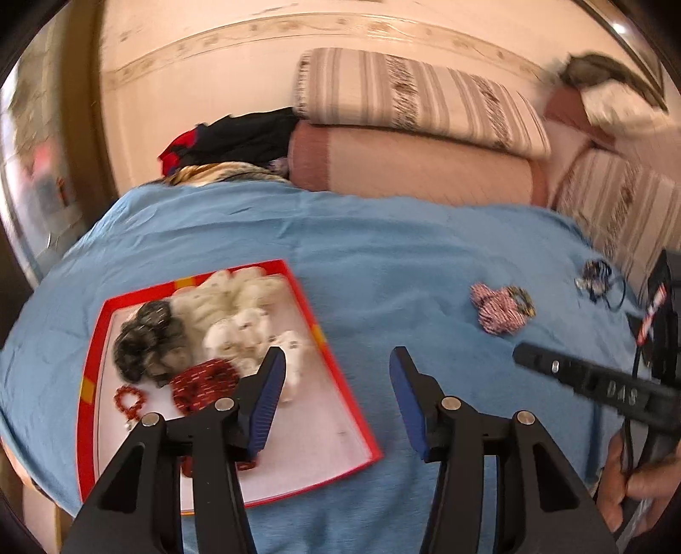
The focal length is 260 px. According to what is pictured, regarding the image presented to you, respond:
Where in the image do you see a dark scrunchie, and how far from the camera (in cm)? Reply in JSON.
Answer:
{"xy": [145, 341], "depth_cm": 18.8}

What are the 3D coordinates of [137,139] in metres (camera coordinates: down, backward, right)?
(-0.642, -0.753, -0.884)

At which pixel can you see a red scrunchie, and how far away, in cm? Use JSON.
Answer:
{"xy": [204, 383], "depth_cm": 17.2}

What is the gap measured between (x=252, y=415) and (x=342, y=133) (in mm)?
674

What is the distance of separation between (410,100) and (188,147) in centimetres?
69.9

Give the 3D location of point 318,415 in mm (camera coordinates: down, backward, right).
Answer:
(111, -205, -17)

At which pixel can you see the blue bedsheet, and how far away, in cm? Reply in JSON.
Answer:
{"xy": [383, 264], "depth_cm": 37.8}

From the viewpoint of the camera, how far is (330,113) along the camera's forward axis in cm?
52.9

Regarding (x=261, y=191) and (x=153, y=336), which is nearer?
(x=153, y=336)

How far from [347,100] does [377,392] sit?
1.970 feet

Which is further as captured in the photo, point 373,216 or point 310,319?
point 373,216

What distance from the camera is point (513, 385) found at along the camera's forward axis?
0.752 feet

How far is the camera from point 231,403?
0.074 metres

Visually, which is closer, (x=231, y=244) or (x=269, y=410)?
(x=269, y=410)

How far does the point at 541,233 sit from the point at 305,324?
0.634m

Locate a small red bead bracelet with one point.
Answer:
[127, 400]

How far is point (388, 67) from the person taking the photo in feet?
1.721

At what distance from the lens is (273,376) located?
9.6cm

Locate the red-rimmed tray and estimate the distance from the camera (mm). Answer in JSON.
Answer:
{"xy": [322, 341], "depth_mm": 235}

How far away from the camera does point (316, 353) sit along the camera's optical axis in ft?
0.837

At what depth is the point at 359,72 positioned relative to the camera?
0.511 metres

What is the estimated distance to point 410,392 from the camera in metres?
0.084
